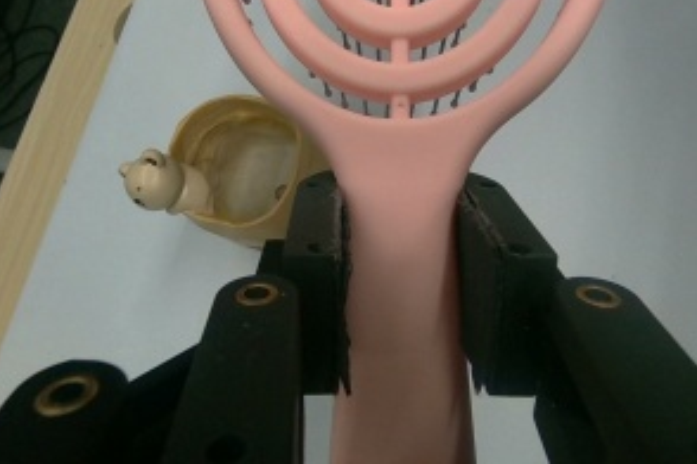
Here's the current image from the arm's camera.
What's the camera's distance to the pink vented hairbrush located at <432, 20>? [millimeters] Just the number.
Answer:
79
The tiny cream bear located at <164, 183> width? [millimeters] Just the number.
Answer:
24
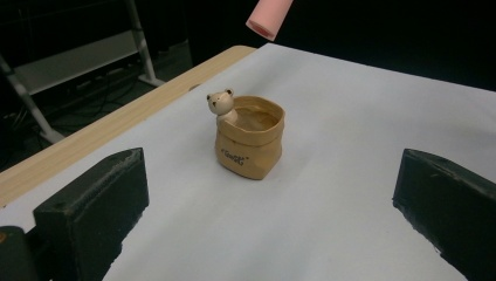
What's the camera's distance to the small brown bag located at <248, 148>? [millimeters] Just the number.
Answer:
280
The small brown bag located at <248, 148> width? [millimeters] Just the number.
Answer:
76
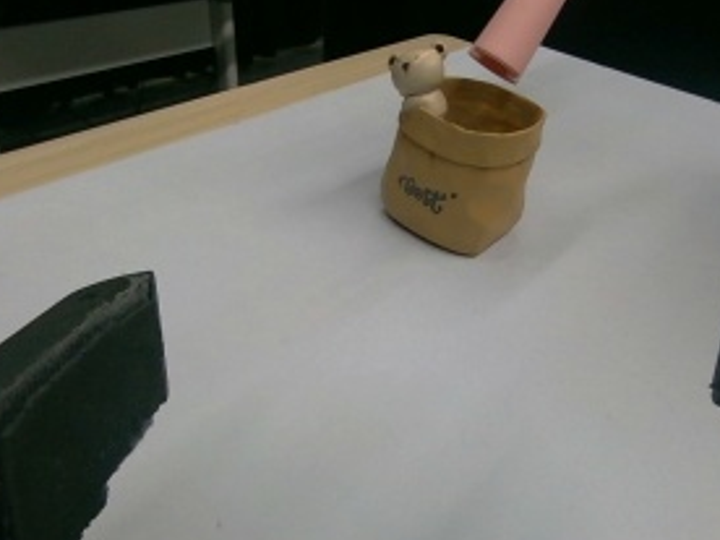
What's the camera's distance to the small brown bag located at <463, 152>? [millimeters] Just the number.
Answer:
288
